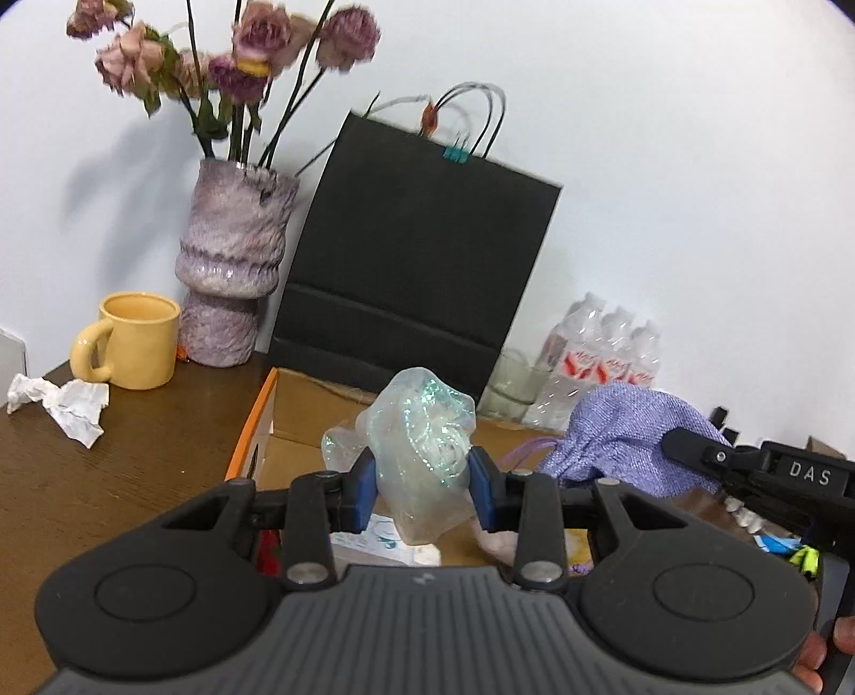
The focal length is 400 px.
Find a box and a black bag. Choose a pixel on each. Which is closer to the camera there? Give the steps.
Box: pixel (295, 406), depth ≈ 35.7 cm
Black bag: pixel (414, 259), depth ≈ 42.5 cm
Comparison: 35.7 < 42.5
Closer to the camera: box
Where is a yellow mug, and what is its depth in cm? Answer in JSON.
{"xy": [134, 336], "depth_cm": 31.4}
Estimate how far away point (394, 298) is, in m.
0.44
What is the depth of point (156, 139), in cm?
42.5
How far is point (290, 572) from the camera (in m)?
0.06
